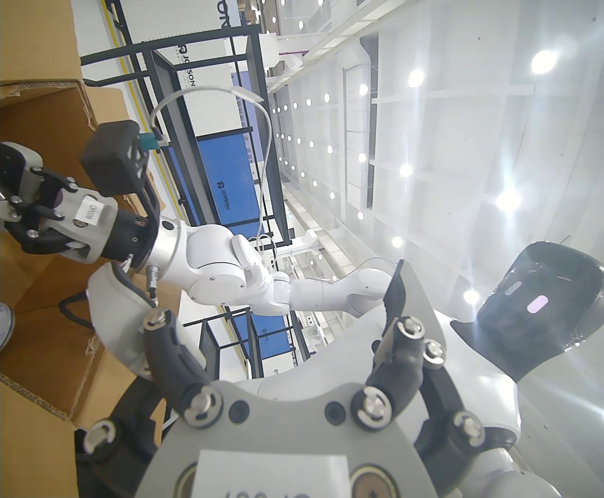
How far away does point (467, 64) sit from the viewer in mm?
3394

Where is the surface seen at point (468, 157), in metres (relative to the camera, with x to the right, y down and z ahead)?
(3.203, -1.699, 3.844)

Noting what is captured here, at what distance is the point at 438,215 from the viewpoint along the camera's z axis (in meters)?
4.572

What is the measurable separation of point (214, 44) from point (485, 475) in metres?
3.240

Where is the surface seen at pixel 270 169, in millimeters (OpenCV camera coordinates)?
(-82, -370, 990)

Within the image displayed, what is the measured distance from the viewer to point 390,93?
15.184ft

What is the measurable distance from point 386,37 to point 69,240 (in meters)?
6.437

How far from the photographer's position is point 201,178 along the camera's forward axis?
109.4 centimetres

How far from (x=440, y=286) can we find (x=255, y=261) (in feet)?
17.848

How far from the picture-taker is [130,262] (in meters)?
0.235

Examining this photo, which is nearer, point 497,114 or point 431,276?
point 497,114

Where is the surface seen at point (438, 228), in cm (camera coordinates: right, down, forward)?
(312.2, -52.6, 461.3)

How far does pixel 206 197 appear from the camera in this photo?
1103 mm

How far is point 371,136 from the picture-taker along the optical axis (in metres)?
5.303

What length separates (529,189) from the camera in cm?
326.4

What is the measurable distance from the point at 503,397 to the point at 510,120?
16.043ft

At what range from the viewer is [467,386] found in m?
0.330

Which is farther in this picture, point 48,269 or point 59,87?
point 48,269

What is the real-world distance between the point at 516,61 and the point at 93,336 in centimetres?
523.9

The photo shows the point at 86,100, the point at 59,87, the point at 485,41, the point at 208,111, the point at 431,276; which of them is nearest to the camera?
the point at 59,87

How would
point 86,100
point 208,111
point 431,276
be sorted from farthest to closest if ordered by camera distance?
1. point 431,276
2. point 208,111
3. point 86,100

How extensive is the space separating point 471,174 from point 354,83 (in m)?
3.427

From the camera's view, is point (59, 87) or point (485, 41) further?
point (485, 41)
